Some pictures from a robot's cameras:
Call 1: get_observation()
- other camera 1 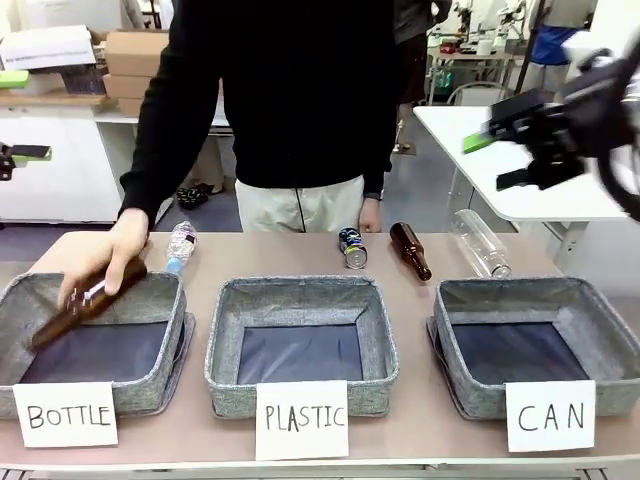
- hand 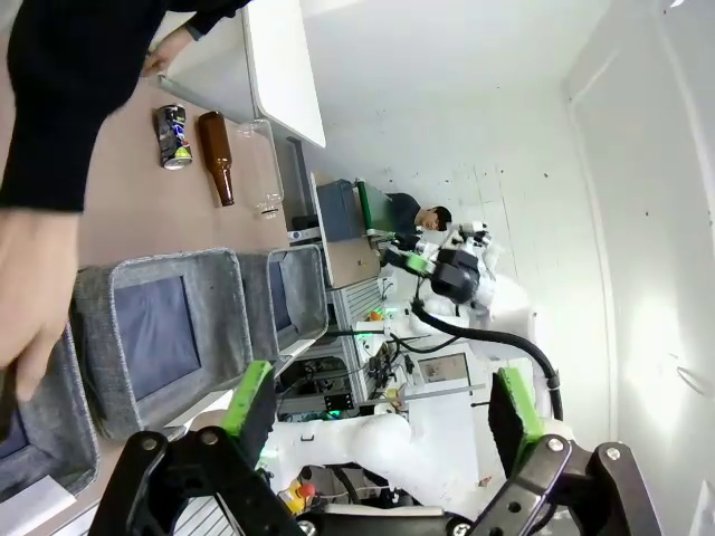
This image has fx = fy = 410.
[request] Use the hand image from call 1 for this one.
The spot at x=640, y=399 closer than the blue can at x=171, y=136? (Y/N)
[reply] N
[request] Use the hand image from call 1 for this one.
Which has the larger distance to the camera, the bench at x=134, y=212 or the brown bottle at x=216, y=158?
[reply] The brown bottle
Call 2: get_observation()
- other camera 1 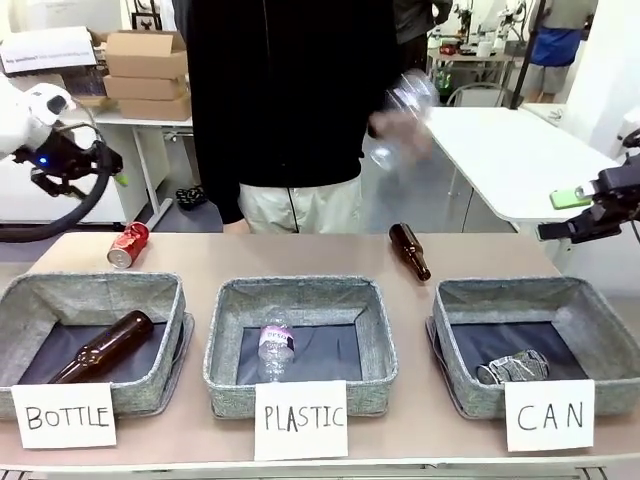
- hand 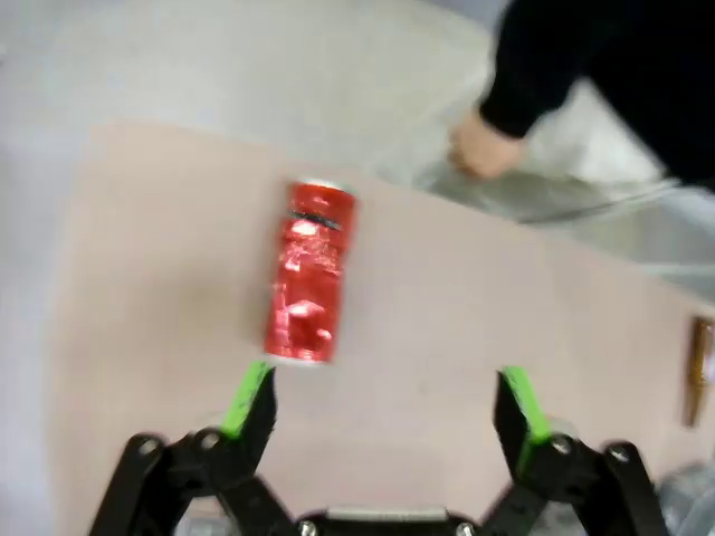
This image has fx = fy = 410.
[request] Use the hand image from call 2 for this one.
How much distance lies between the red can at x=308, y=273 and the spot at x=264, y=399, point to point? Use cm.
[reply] 16.2 centimetres
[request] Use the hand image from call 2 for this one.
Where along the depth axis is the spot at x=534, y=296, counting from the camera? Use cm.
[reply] 40.0 centimetres
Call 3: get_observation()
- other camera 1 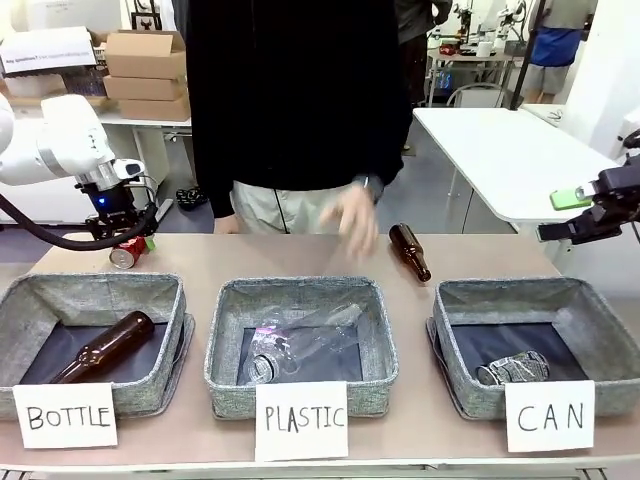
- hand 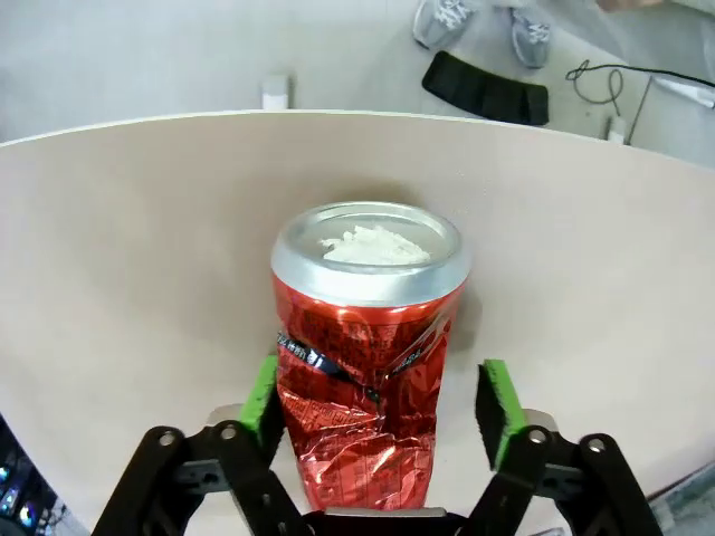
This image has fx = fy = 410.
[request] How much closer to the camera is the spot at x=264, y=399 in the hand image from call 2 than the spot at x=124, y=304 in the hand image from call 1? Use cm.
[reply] 38.1 centimetres
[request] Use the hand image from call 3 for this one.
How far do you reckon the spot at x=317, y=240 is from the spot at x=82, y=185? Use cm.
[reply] 8.6 centimetres
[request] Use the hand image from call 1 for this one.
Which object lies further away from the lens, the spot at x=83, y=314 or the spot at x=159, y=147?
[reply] The spot at x=159, y=147
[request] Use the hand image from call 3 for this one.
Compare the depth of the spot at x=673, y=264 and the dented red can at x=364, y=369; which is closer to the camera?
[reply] The dented red can at x=364, y=369
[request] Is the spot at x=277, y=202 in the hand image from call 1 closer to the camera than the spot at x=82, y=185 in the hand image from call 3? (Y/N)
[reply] N
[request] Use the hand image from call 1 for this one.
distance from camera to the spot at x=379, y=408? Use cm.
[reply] 199.1 centimetres
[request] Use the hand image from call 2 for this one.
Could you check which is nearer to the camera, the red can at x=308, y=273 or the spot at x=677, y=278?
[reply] The red can at x=308, y=273
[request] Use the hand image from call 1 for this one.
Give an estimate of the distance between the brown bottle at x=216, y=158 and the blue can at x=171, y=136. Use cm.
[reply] 13.5 centimetres
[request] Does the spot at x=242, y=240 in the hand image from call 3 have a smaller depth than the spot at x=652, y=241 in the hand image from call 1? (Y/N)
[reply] Y
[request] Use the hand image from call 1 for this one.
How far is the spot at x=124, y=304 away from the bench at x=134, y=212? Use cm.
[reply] 14.7 centimetres
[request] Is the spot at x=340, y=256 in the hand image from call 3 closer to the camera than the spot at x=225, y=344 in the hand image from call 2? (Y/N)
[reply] Y
